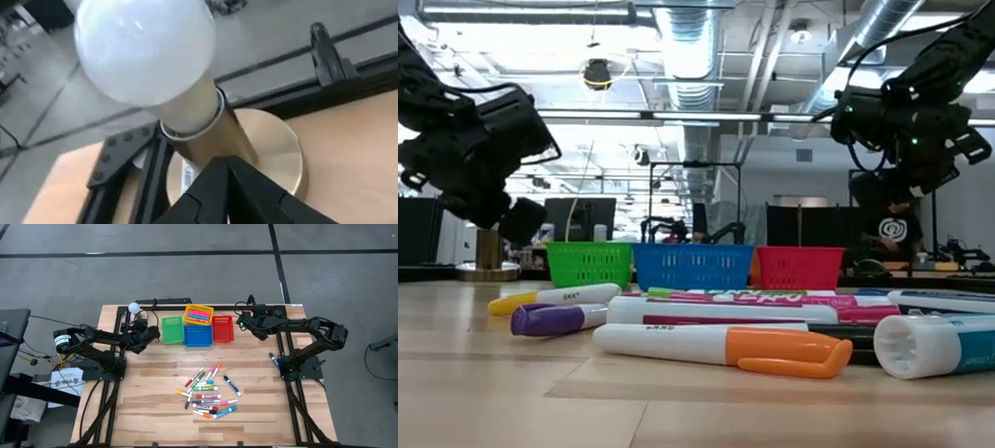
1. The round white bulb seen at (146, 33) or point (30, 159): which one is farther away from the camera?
Point (30, 159)
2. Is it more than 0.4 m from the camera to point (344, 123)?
No
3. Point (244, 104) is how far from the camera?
0.240 m
